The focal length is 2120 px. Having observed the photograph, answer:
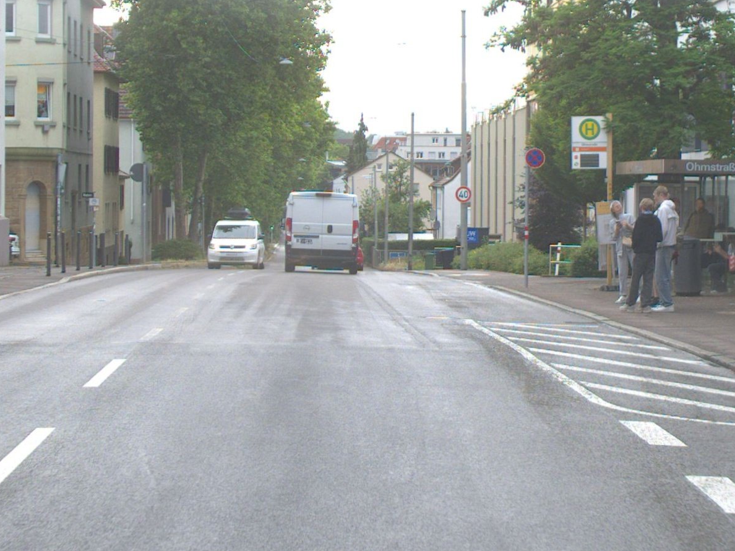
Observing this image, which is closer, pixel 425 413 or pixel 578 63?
pixel 425 413

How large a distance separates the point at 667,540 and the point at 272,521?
1.87 meters

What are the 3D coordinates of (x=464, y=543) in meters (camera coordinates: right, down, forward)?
(0.43, 1.20, 9.55)

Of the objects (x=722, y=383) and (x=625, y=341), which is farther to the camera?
(x=625, y=341)

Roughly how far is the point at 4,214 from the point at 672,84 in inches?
1076

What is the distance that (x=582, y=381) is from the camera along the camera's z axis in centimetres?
1922

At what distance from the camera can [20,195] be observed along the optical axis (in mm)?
69780

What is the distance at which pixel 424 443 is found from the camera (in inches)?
528

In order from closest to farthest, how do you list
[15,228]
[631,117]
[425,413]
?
[425,413] < [631,117] < [15,228]

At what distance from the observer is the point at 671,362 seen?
74.0 feet

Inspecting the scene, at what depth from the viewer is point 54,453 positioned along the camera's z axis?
1250cm

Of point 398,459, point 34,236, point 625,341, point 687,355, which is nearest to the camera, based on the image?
point 398,459

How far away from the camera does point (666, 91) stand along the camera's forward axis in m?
45.5

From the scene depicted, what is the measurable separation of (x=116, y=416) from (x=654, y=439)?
368 centimetres

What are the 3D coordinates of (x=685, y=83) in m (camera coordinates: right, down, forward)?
(6.45, -3.86, 42.91)

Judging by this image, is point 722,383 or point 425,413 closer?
point 425,413

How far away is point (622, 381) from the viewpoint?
19649mm

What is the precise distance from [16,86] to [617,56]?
99.3ft

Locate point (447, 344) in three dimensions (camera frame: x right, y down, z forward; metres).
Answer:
(0.90, 0.78, 24.11)

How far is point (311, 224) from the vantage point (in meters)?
57.7

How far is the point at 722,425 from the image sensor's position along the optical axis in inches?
621

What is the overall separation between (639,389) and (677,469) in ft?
19.4

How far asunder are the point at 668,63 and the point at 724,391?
80.7 feet
